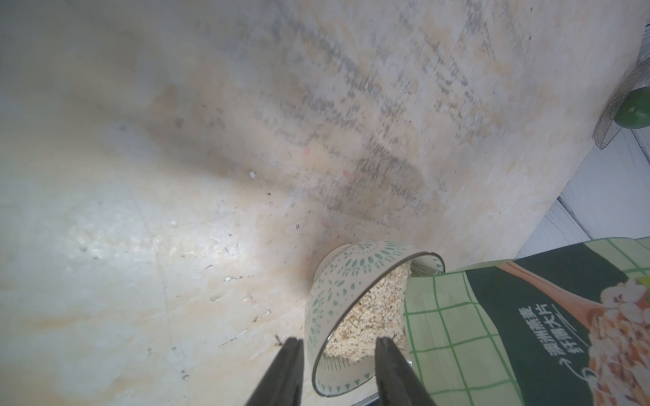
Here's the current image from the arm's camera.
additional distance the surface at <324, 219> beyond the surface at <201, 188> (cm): 5.3
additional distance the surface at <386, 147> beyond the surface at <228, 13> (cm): 7.7
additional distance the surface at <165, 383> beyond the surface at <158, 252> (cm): 3.8
